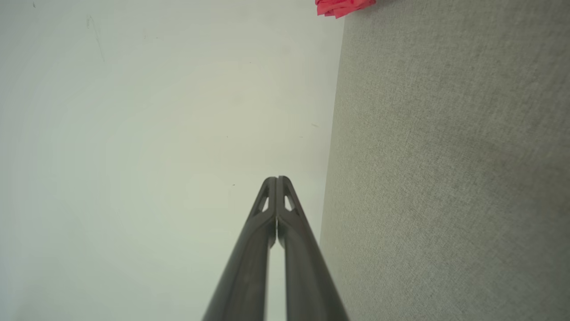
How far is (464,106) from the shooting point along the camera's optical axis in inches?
5.31

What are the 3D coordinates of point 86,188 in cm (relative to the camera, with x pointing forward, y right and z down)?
(54.9, -51.3, 3.0)

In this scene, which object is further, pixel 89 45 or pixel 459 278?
pixel 89 45

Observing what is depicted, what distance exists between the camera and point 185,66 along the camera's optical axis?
47.2 centimetres

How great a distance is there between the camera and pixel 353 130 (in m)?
0.305

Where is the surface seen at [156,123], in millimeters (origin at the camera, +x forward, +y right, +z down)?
(511, -301, -127)

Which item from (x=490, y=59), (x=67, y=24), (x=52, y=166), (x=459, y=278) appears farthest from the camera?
(x=52, y=166)

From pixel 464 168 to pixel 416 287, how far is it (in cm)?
11.2

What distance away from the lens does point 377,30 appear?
23.3cm

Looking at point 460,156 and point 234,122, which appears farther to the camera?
point 234,122

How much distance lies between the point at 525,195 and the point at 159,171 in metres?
0.634

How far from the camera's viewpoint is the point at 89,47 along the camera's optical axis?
0.436m

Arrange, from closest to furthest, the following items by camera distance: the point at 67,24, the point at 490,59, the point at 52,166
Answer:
the point at 490,59 < the point at 67,24 < the point at 52,166

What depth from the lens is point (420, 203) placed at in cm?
17.6

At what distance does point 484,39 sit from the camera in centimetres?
12.0

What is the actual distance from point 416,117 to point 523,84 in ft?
0.247

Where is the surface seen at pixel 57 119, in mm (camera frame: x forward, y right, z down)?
(483, -526, -133)

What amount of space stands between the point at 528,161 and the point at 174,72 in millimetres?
564

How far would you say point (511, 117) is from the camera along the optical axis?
4.28 inches

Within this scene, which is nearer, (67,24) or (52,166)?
(67,24)

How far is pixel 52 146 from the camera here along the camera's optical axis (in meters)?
0.502

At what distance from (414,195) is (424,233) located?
0.032 m

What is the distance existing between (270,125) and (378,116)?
34.2 centimetres
